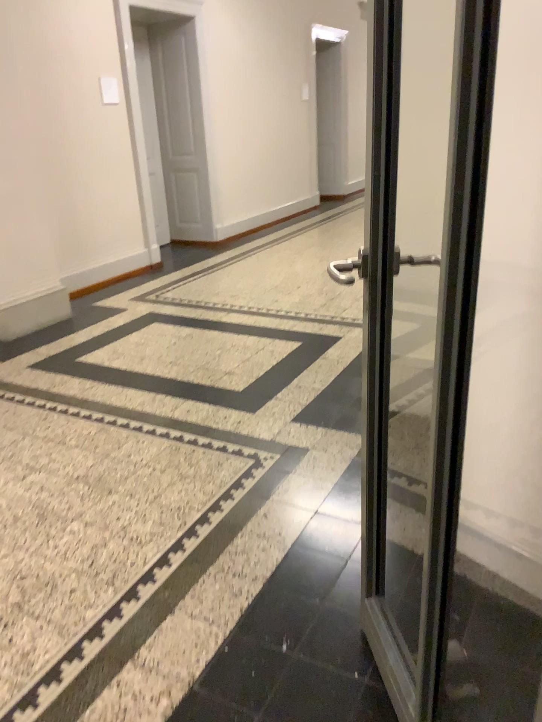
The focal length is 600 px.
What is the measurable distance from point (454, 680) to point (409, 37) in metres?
2.21

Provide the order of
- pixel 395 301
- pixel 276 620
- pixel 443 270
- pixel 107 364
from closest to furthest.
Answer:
pixel 443 270, pixel 276 620, pixel 395 301, pixel 107 364

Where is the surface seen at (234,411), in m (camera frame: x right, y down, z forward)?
(-0.18, 0.30, 3.02)

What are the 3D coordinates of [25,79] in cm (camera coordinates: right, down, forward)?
(-171, -192, 421)

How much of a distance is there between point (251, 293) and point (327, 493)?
9.51 feet

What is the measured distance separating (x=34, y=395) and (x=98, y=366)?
0.46 meters

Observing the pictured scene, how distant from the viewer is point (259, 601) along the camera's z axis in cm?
181

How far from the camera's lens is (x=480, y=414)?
1.79 m

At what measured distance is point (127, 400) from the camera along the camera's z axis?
319 centimetres

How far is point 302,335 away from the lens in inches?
158

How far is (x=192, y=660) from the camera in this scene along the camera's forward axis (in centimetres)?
162

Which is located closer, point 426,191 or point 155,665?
point 155,665

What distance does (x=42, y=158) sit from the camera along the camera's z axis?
14.7ft

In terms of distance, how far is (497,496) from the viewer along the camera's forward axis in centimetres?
182

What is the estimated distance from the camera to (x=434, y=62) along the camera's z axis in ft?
7.74

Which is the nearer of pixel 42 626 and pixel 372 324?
pixel 372 324

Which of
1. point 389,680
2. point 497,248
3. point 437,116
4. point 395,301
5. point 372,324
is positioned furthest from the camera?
point 395,301

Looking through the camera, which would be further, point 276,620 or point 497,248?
point 276,620

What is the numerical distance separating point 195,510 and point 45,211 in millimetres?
3057

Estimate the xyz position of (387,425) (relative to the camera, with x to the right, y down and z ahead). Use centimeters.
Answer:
(43, 27, 219)

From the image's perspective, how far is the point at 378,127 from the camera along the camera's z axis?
112cm

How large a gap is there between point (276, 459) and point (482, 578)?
0.99 metres

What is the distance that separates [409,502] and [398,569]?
574 mm
